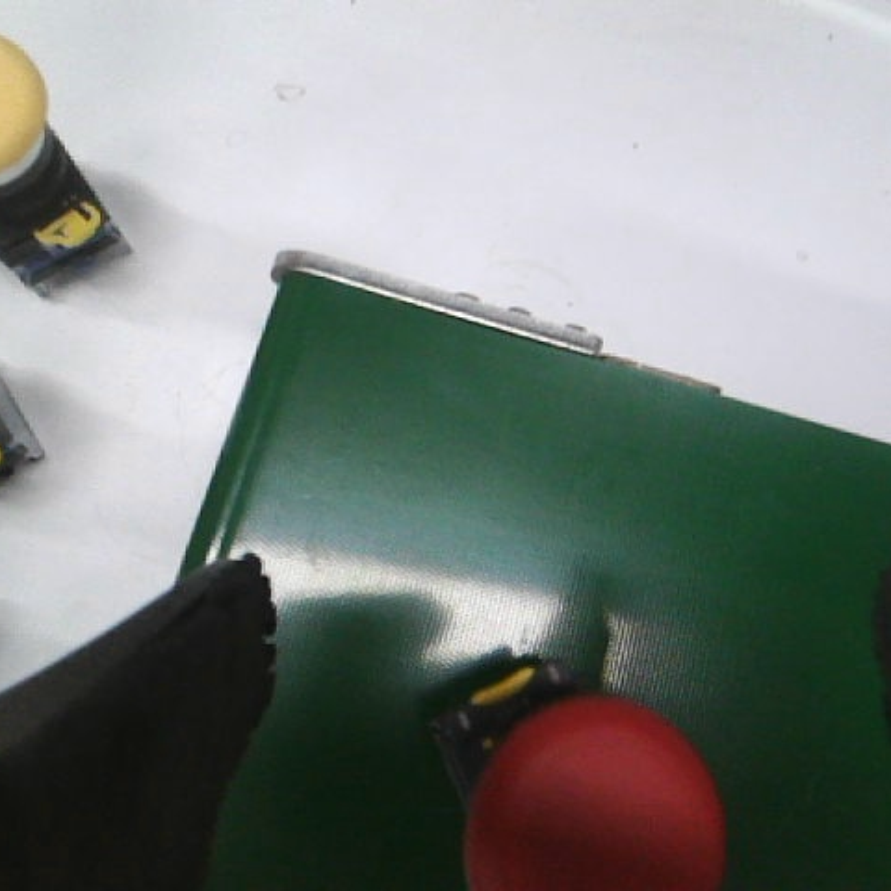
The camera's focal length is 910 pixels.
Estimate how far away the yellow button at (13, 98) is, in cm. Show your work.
Actual size: about 2.8 cm
Edge pixels: (13, 43), (13, 166)
Size in the image = 166 - 43 = 123 px
Distance from the camera = focal length * actual size / size in the image = 910 * 2.8 / 123 = 20.7 cm
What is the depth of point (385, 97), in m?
0.30
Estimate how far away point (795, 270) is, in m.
0.32
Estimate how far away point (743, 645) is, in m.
0.22
